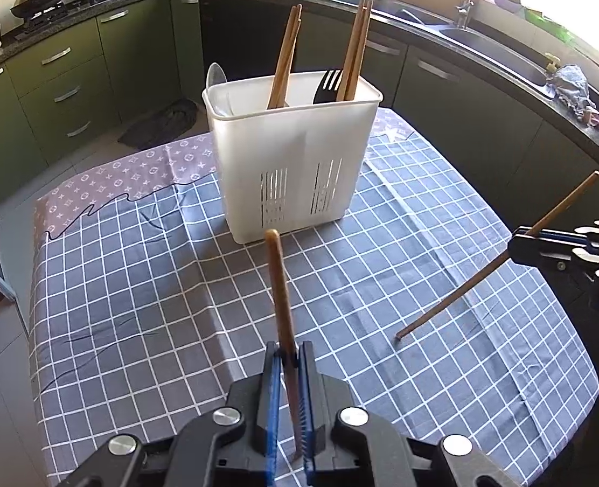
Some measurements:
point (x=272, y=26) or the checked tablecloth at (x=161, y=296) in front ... the checked tablecloth at (x=161, y=296)
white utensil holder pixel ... (x=293, y=156)
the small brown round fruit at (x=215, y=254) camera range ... no small brown round fruit visible
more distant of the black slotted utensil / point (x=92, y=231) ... point (x=92, y=231)
